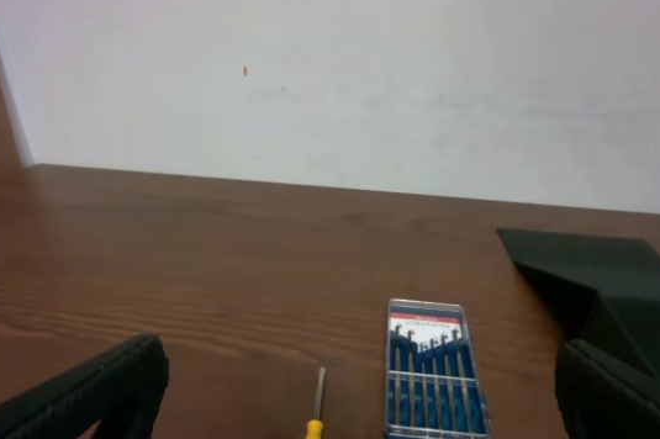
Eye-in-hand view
the blue screwdriver-set case @ x=436, y=402 less than 90 mm from the end effector fingertips
True or false?
false
